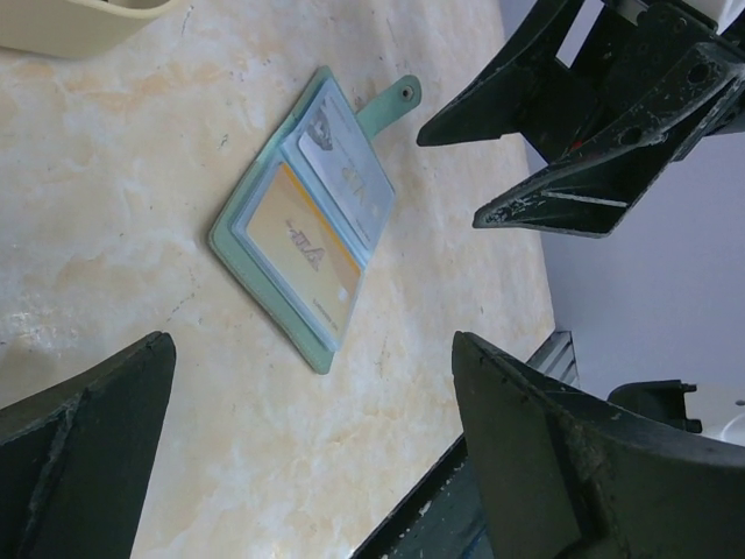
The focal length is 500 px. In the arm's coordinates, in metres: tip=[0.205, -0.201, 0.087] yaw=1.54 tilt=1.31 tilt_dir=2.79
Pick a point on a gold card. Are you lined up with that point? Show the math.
Gold card: at (297, 241)
Where the gripper would land if lowered vertically: (160, 364)
Error right in the image ≈ 0.065 m
Error up in the image ≈ 0.067 m
Image right, in the arm's axes = (cos(yaw), sin(yaw)) = (cos(1.54), sin(1.54)) = (0.031, 1.000)
Image up, in the arm's axes = (-sin(yaw), cos(yaw)) = (-1.000, 0.031)
Move = error right * image right + error up * image up = 0.065 * (0.031, 1.000) + 0.067 * (-1.000, 0.031) = (-0.065, 0.067) m
New position = tip + move = (0.205, -0.201) + (-0.065, 0.067) = (0.140, -0.134) m
Length of the move = sqrt((-0.065)^2 + 0.067^2) = 0.093 m
Lined up (within 0.02 m)? 0.093 >= 0.02, so no
